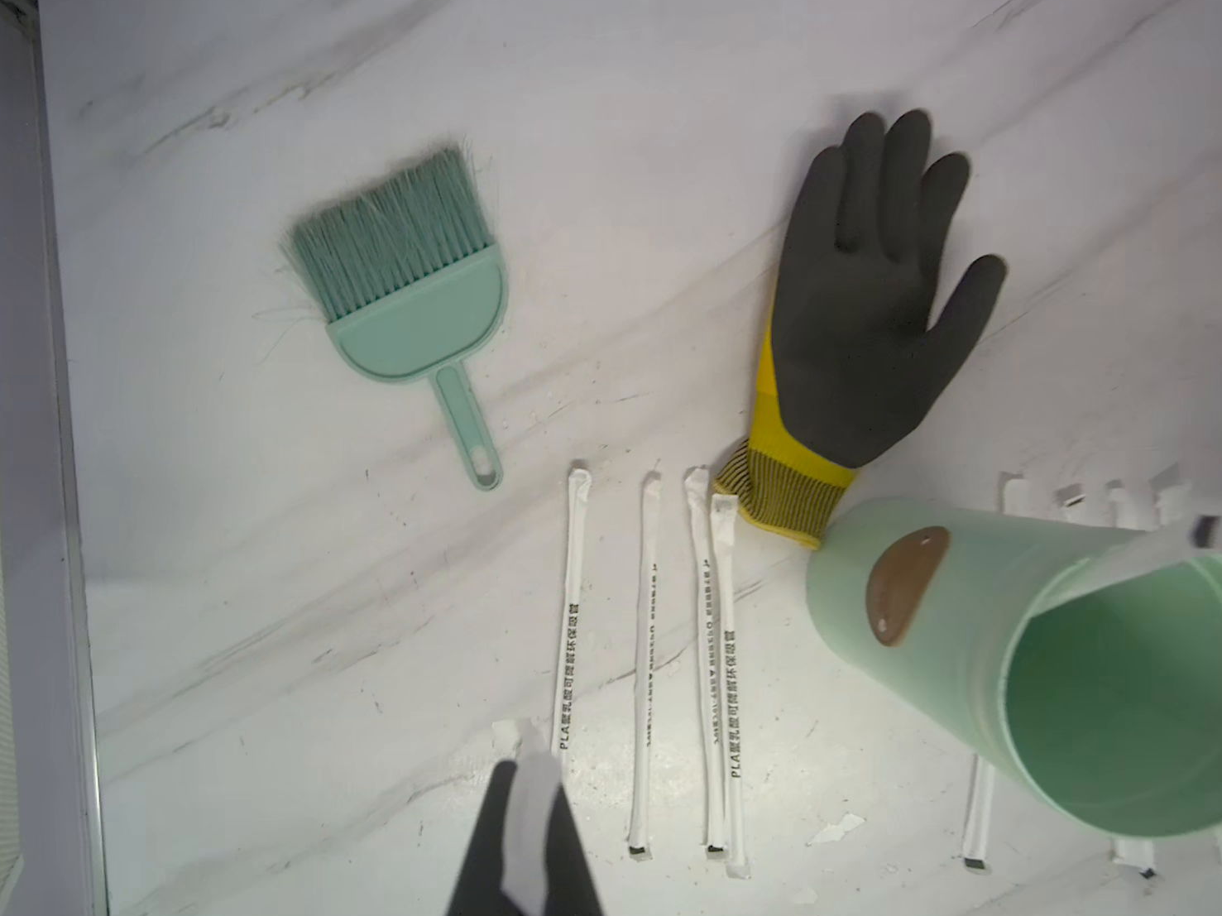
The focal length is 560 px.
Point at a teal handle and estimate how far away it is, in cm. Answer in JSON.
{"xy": [452, 386], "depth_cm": 35.5}
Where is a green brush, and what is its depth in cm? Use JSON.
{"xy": [396, 254], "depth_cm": 34.8}
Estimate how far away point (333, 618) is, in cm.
37.1
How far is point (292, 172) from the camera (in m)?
0.359
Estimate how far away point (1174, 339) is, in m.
0.335
